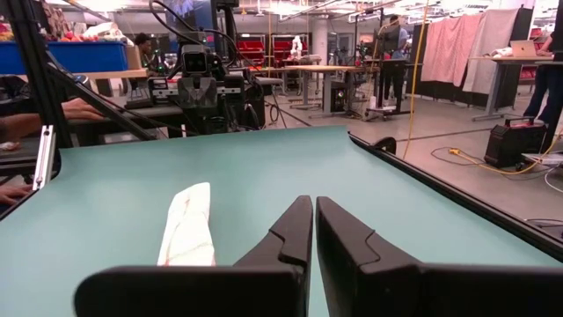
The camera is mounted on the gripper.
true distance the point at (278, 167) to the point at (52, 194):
41.9 centimeters
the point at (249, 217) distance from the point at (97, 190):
29.6 centimeters
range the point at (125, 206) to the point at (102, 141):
41.9 centimeters
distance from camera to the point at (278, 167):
61.9 centimeters
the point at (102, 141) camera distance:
78.4 centimeters
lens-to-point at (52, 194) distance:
50.1 centimeters
